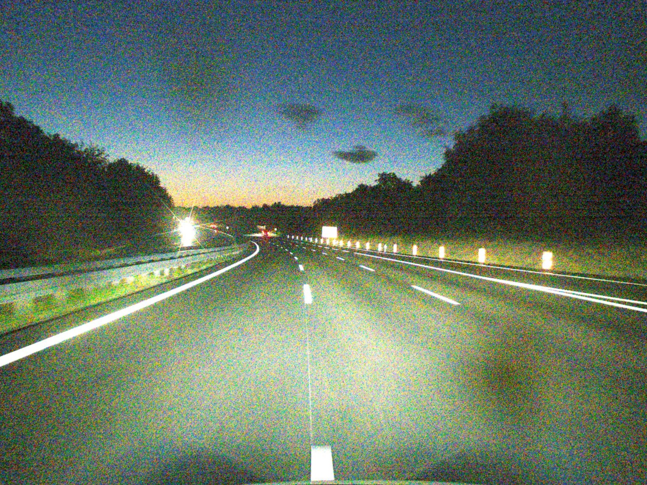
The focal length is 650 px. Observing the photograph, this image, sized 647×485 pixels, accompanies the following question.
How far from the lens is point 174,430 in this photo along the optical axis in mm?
5393

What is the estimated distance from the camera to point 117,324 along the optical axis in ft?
38.7

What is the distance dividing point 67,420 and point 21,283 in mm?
7933

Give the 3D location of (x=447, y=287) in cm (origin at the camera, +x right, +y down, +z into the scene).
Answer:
(418, 145, 2191)

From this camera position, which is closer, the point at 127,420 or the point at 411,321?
the point at 127,420

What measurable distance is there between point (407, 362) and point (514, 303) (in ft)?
29.2

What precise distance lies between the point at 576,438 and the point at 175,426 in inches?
129

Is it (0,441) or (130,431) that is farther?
(130,431)

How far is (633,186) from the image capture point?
38.5 meters

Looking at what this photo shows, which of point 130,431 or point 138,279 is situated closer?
point 130,431

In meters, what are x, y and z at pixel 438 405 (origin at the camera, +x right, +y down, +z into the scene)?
(1.09, 1.47, 6.17)

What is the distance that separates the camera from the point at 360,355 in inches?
348

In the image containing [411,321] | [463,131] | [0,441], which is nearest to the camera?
[0,441]

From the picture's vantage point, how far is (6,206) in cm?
6741

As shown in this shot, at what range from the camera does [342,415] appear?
5.88 metres

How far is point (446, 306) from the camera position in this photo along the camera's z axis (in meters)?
15.5

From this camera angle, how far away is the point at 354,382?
720cm

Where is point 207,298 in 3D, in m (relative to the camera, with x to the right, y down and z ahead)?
(-3.10, 1.41, 17.52)

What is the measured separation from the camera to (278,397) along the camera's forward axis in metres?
6.47

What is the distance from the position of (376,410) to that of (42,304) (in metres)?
10.4

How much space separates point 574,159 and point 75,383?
124ft

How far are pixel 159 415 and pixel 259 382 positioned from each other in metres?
1.56

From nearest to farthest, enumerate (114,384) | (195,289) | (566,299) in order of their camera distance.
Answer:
1. (114,384)
2. (566,299)
3. (195,289)
